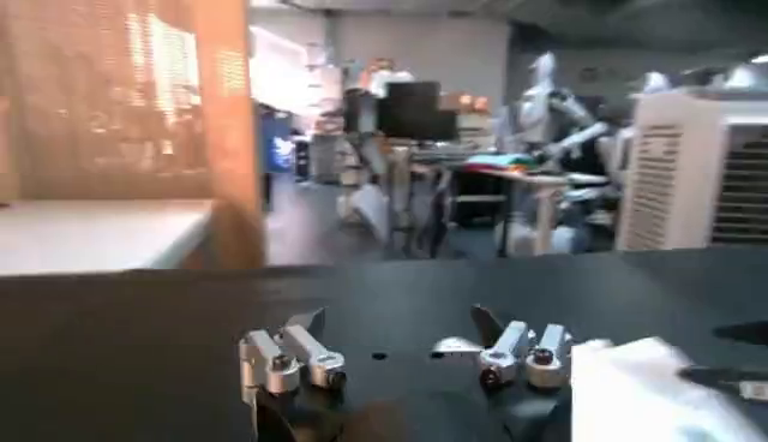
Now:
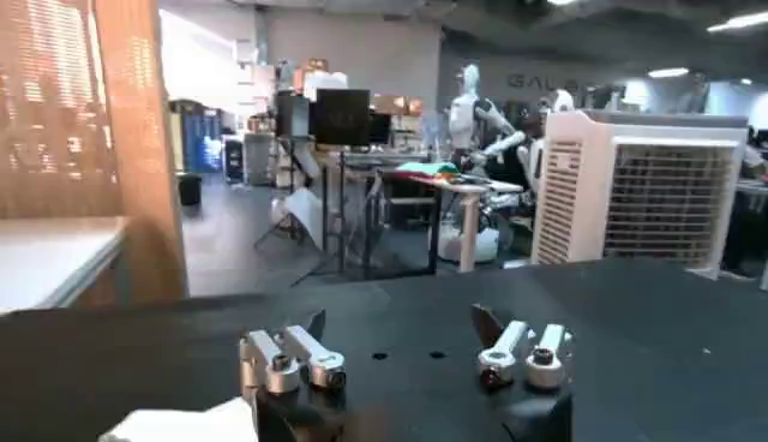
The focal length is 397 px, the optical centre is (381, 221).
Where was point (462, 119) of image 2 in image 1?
[536, 110]
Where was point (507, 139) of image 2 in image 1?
[585, 131]
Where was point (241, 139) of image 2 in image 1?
[309, 140]
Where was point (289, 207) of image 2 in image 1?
[356, 202]
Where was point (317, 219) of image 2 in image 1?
[383, 214]
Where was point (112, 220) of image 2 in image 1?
[201, 203]
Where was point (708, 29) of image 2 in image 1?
out of view
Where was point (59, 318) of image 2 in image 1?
[164, 278]
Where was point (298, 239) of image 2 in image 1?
[363, 235]
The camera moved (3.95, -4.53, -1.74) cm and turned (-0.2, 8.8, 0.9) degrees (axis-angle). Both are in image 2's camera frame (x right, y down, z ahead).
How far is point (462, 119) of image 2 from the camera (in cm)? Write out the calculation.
Same point in image 1: (536, 110)
Lens distortion: small
Without the rotation = (536, 110) rotated by (0.2, -8.8, -0.9) degrees = (468, 112)
Disparity in y = 112 - 119 = -7 px, too small to triangulate
Estimated depth ≈ 325.0 cm
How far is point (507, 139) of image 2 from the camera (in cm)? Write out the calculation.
Same point in image 1: (585, 131)
Lens distortion: small
Without the rotation = (585, 131) rotated by (0.2, -8.8, -0.9) degrees = (512, 133)
Disparity in y = 133 - 139 = -6 px, too small to triangulate
Estimated depth ≈ 306.5 cm
